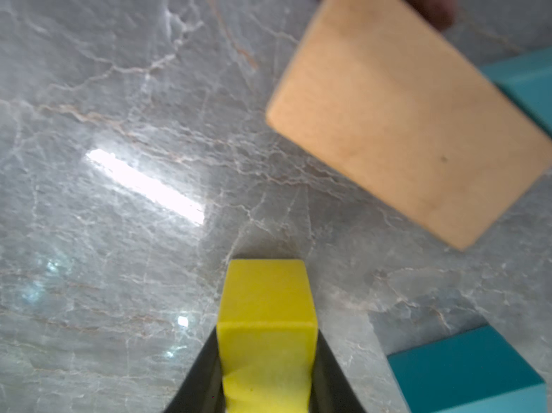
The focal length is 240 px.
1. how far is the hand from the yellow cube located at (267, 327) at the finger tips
roughly 1.3 inches
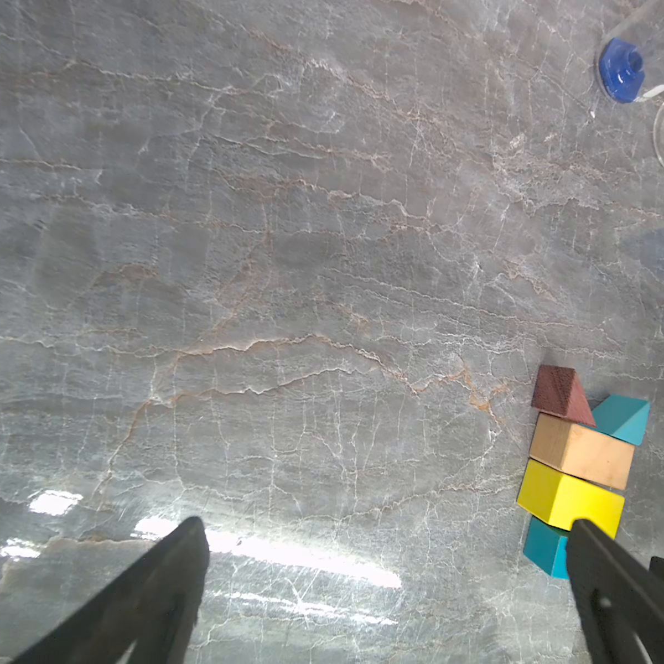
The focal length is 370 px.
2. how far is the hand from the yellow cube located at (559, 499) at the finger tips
roughly 6.8 inches
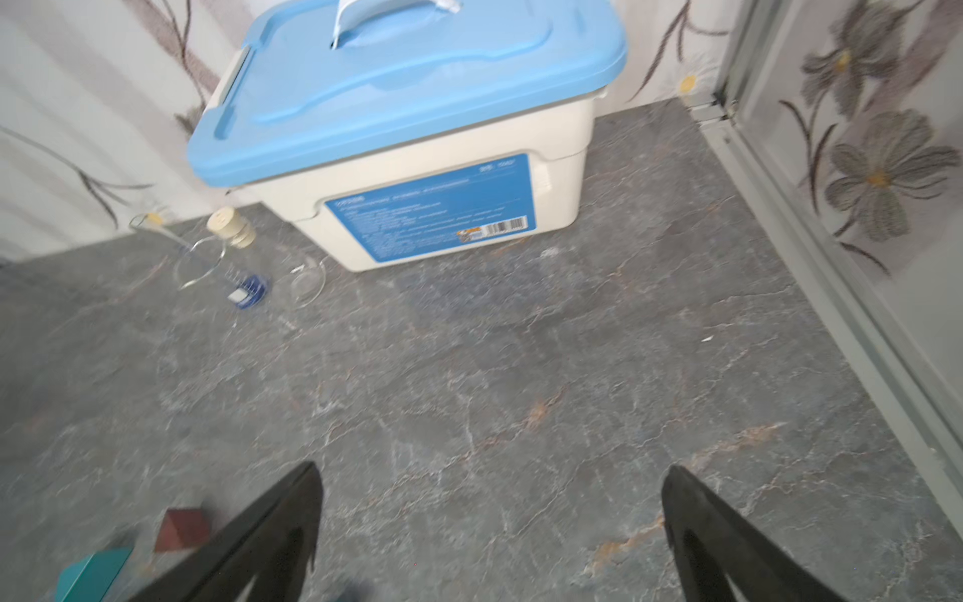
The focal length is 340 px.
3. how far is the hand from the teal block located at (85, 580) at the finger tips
roughly 17.2 inches
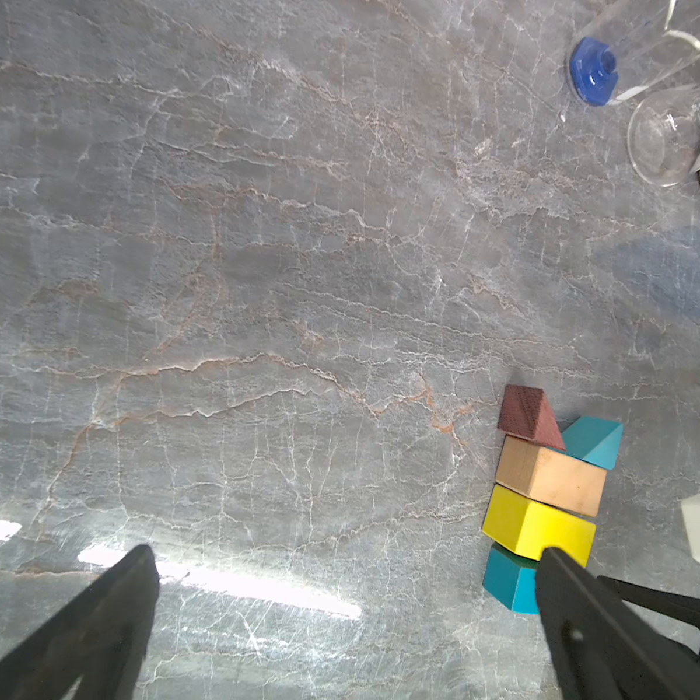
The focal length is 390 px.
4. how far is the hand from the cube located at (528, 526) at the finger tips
roughly 6.8 inches
